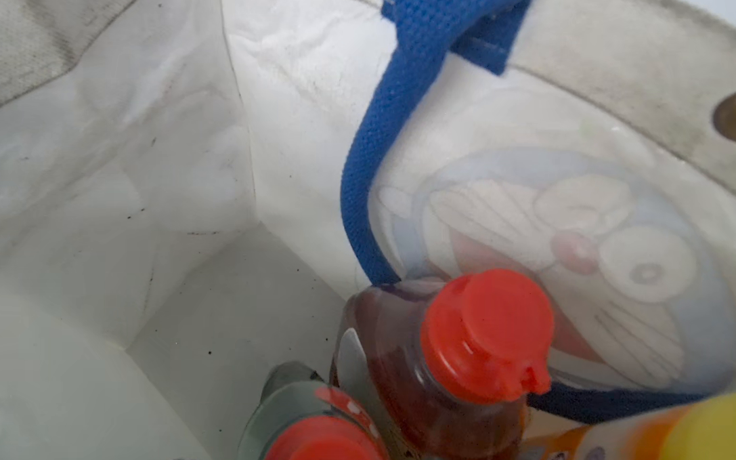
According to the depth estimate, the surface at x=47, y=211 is 14.8 cm from the camera.
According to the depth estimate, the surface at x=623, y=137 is 13.3 cm from the camera.
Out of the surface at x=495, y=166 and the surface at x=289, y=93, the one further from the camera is the surface at x=289, y=93.
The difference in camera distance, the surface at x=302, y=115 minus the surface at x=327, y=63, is 3.4 cm.
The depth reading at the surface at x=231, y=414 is 27.7 cm.
